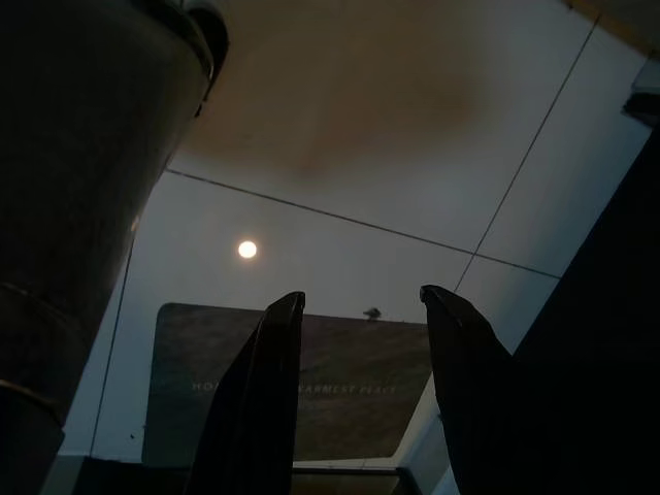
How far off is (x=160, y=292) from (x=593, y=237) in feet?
2.607

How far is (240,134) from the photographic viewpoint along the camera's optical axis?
22.74 inches

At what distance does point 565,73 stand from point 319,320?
0.569 meters

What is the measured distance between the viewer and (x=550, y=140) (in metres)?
0.707

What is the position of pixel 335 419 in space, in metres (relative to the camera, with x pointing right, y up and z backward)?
(0.014, -0.367, -0.844)

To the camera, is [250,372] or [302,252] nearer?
[250,372]

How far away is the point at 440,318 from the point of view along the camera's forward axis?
0.100m

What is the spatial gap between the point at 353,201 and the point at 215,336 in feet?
1.060

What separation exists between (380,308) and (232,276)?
273mm

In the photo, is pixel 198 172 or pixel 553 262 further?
pixel 553 262

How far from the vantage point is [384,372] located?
0.829m

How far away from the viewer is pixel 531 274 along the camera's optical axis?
82.1 cm

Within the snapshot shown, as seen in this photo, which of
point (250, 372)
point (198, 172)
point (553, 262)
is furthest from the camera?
point (553, 262)

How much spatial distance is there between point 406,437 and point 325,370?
0.289 metres

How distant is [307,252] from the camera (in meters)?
0.678

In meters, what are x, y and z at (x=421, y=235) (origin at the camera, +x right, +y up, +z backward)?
(0.159, 0.005, -0.719)

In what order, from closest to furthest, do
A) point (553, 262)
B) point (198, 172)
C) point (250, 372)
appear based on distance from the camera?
1. point (250, 372)
2. point (198, 172)
3. point (553, 262)

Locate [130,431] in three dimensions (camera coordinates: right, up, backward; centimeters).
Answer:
(-35.1, -34.2, -73.5)

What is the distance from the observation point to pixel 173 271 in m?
0.636

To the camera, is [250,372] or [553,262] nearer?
[250,372]

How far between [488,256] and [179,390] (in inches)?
23.84

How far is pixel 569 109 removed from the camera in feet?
2.263

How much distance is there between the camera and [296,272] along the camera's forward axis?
0.687m
